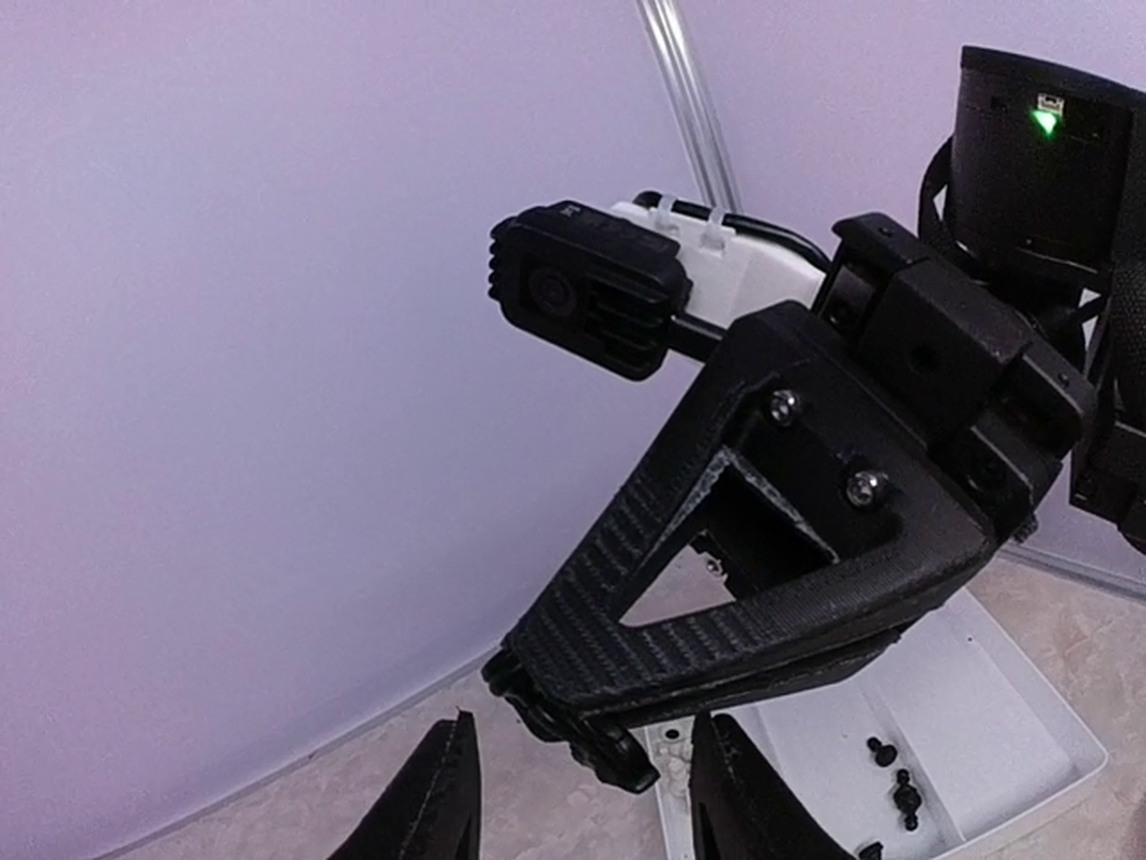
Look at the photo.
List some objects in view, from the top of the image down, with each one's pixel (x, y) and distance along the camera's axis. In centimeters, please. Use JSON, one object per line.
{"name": "small white plastic part", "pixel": [733, 275], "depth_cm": 15.4}
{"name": "white plastic tray", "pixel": [994, 751], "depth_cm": 31.0}
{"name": "small black object", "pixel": [885, 756], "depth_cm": 34.0}
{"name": "small black object", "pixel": [908, 799], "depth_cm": 30.2}

